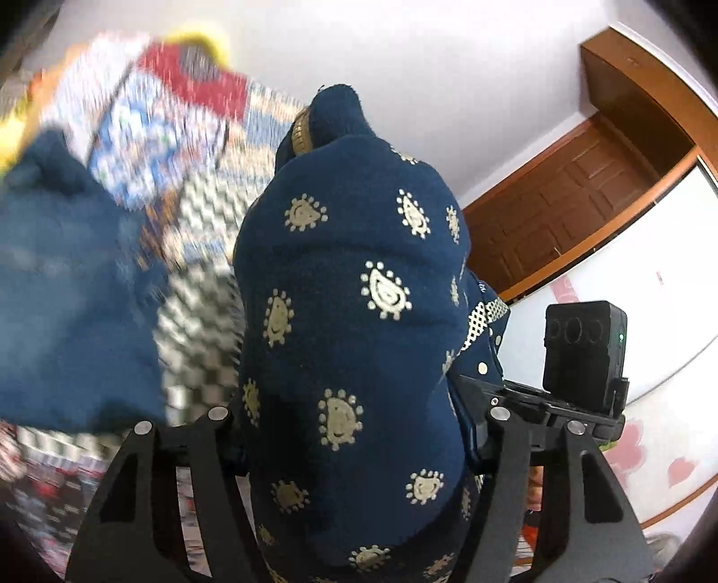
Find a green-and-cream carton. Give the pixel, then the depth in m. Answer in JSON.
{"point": null, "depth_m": null}
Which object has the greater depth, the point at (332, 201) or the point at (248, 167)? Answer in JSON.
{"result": "point at (248, 167)"}
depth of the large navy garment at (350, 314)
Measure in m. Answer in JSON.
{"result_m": 0.06}
